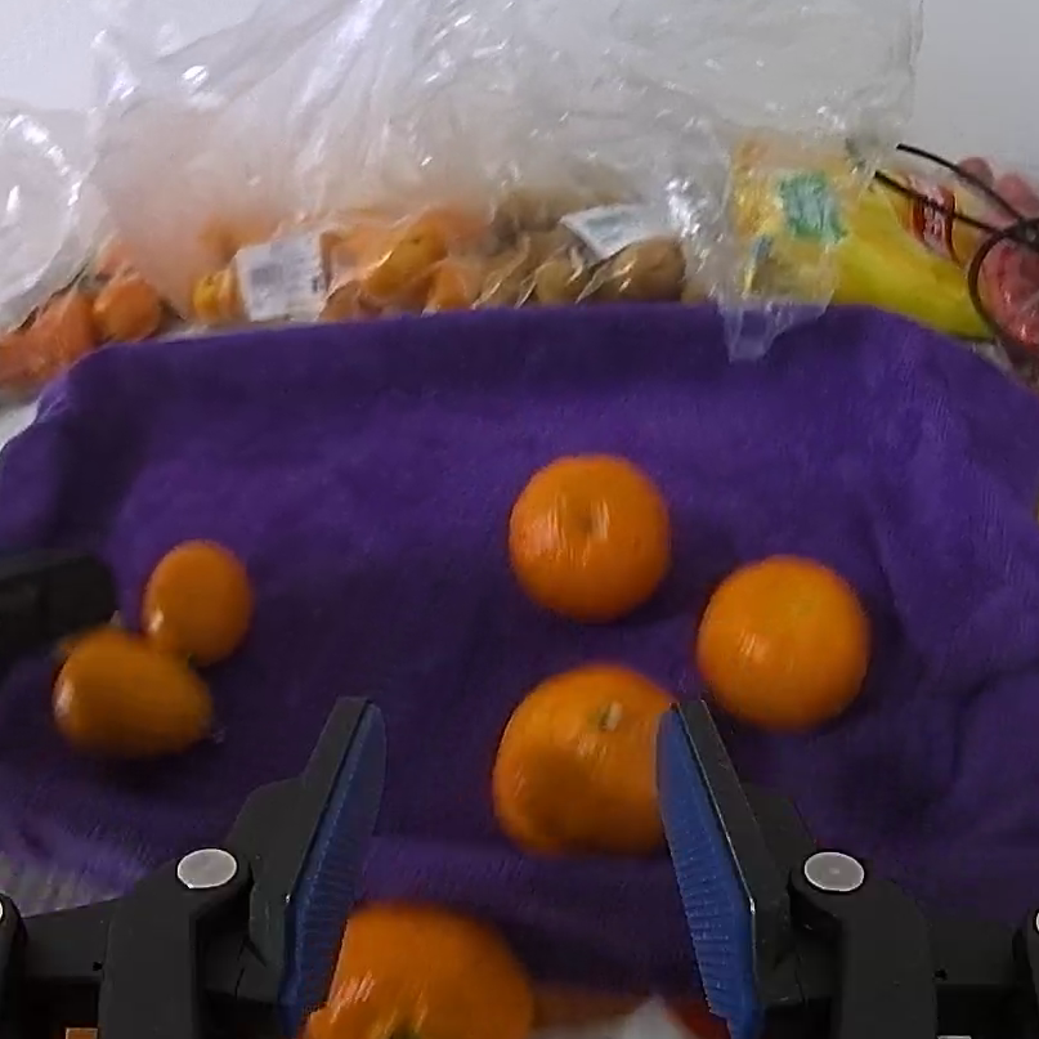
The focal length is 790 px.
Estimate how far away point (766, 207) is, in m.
0.294
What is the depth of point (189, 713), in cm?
19.3
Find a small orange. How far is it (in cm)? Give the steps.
Position in the image: (787, 627)
Edge pixels: (757, 725), (812, 562)
Size in the image = √((812 - 757)² + (725 - 562)²) = 172 px
Real size ≈ 4.0 cm
Depth = focal length × real size / size in the image = 790 × 4.0 / 172 = 18.4 cm
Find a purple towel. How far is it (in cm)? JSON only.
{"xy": [358, 464], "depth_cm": 28.3}
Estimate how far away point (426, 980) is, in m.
0.117
